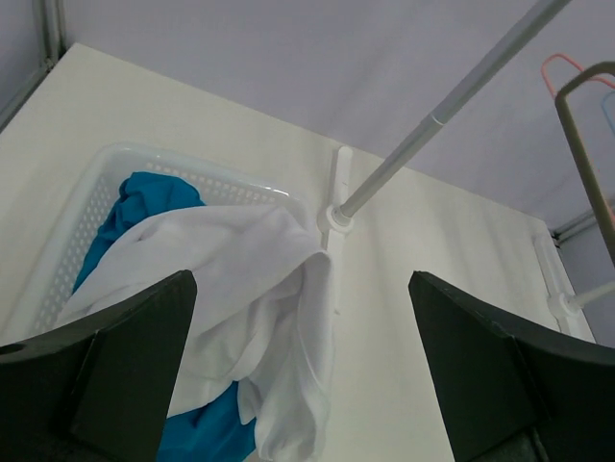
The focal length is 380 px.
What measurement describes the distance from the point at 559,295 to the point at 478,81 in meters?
0.581

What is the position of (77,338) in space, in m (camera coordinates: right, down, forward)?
(-0.051, 0.023, 0.081)

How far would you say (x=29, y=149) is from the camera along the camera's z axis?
1.589 ft

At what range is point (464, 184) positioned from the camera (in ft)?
2.826

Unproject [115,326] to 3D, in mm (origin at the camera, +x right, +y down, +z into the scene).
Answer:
(-47, 22, 90)

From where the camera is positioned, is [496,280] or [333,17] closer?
[333,17]

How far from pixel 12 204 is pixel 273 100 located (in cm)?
44.1

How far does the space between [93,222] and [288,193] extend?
228 mm

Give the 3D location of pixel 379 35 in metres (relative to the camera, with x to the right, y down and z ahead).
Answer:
(0.112, -0.319, 0.597)

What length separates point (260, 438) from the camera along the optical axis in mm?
263

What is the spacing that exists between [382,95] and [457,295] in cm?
63.7

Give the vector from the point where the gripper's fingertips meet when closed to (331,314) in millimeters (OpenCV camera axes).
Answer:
(15, 30, 82)

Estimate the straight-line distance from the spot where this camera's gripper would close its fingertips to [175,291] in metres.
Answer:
0.049

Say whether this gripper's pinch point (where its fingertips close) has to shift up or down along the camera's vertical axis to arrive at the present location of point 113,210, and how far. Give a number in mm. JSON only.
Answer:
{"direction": "up", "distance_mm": 46}

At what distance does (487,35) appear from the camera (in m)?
0.591

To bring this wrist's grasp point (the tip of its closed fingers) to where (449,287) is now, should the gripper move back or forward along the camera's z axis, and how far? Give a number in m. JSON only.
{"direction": "back", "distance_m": 0.025}

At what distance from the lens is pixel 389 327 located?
0.573 m

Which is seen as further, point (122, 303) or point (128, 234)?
point (128, 234)

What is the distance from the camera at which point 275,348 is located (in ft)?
0.878

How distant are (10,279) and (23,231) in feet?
0.202

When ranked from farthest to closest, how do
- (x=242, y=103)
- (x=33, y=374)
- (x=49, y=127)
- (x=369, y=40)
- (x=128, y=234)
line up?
1. (x=242, y=103)
2. (x=369, y=40)
3. (x=49, y=127)
4. (x=128, y=234)
5. (x=33, y=374)

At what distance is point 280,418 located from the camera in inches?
10.10

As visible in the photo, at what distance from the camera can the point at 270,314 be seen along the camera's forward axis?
26.4 centimetres

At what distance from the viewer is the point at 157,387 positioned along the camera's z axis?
0.370 feet

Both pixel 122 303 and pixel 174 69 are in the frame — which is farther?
pixel 174 69

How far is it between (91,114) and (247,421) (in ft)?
1.629

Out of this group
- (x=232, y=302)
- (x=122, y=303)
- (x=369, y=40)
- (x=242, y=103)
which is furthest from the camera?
(x=242, y=103)
